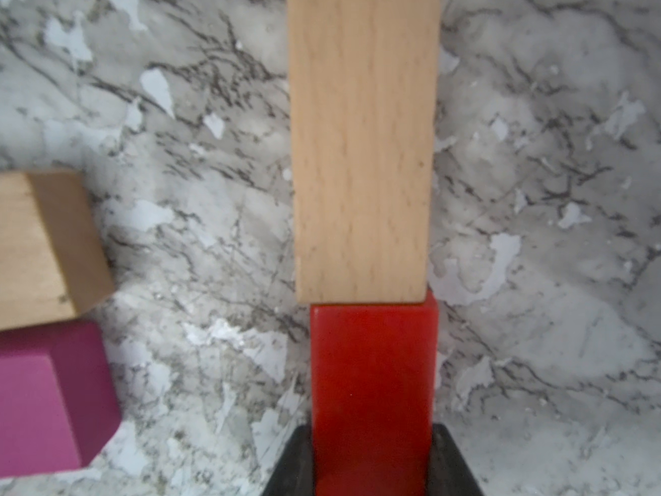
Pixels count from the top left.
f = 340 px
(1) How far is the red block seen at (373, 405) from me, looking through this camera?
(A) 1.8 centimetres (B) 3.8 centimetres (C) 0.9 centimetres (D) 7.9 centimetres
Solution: D
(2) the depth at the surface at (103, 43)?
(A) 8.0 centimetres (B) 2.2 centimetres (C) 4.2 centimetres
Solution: A
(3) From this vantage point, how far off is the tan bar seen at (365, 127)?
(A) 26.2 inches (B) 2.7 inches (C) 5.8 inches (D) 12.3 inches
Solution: B
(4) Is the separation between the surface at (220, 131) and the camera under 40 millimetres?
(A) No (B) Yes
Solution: A
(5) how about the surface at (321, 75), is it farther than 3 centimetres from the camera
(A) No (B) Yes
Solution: B
